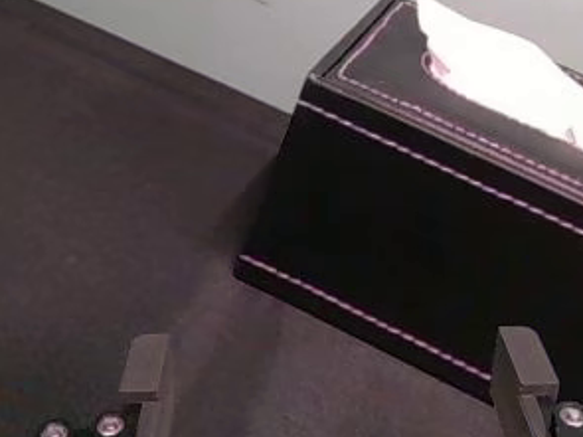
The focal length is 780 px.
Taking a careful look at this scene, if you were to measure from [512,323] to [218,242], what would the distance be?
125 millimetres

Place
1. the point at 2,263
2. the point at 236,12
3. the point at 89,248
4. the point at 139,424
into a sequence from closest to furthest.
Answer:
the point at 139,424 < the point at 2,263 < the point at 89,248 < the point at 236,12

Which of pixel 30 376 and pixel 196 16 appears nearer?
pixel 30 376

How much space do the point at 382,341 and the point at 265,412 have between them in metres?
0.062

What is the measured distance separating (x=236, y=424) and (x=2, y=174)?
14.8 centimetres

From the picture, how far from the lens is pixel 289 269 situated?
1.011 ft

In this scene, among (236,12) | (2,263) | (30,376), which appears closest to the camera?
(30,376)

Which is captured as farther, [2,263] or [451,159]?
[2,263]

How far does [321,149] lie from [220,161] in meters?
0.117

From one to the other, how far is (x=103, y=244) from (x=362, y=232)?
4.06 inches

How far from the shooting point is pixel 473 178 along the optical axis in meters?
0.262

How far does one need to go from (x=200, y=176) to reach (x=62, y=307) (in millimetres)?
110

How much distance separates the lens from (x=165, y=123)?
0.394 metres

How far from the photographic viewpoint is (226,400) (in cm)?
26.9

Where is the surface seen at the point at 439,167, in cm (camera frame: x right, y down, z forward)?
(5.0, -1.8, 26.4)

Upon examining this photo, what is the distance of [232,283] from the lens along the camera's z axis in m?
0.316

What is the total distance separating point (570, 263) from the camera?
265 mm

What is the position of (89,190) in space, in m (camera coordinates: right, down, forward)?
(-0.087, -0.012, 0.334)

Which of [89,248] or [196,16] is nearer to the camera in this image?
[89,248]

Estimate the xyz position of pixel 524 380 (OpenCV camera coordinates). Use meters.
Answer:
(0.049, 0.034, 0.167)

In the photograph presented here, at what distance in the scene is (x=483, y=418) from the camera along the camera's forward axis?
0.301 meters

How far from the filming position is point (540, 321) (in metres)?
0.280

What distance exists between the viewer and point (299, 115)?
273mm
